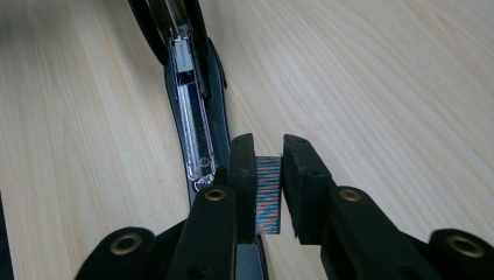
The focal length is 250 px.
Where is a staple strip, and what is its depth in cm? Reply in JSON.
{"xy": [268, 194], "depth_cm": 9.9}
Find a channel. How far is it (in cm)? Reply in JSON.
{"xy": [193, 124], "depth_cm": 18.2}
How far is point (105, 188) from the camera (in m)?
0.21
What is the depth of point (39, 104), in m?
0.24
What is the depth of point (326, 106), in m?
0.22
